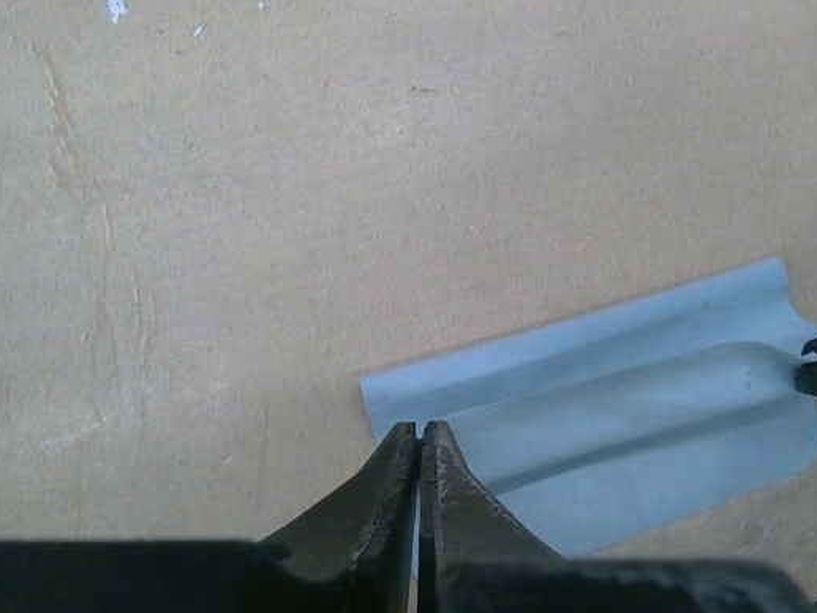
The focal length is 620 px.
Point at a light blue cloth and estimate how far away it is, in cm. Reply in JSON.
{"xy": [621, 421], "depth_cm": 18.3}
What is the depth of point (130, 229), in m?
0.168
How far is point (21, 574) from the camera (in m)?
0.033
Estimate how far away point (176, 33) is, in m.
0.175
